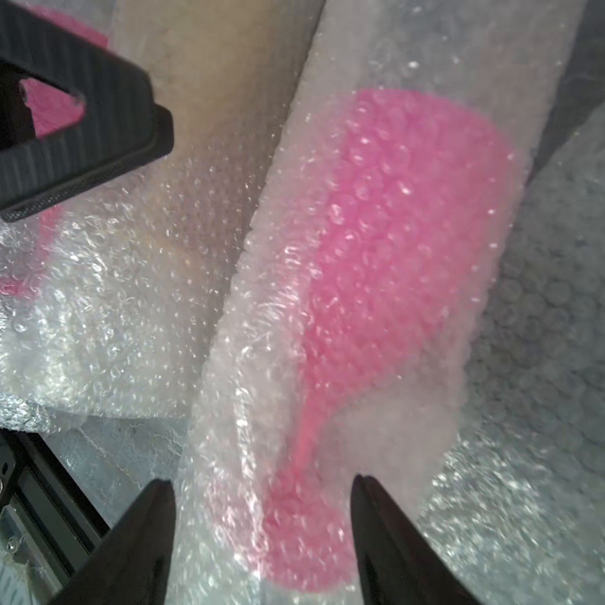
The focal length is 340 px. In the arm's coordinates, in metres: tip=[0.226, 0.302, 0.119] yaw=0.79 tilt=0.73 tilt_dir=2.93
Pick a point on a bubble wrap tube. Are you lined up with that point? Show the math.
Bubble wrap tube: at (91, 339)
Going straight down, the gripper lands at: (346, 423)
Error right in the image ≈ -0.107 m
Error up in the image ≈ 0.043 m
Image right, in the arm's axes = (cos(yaw), sin(yaw)) = (cos(0.79), sin(0.79)) = (0.704, 0.710)
Image up, in the arm's axes = (-sin(yaw), cos(yaw)) = (-0.710, 0.704)
Move = error right × image right + error up × image up = -0.107 × (0.704, 0.710) + 0.043 × (-0.710, 0.704) = (-0.106, -0.046) m
Goal = tip + move = (0.226, 0.302) + (-0.106, -0.046) = (0.120, 0.256) m
Length of the move = √((-0.106)² + (-0.046)²) = 0.116 m
Lined up (within 0.02 m)? 0.116 ≥ 0.02, so no
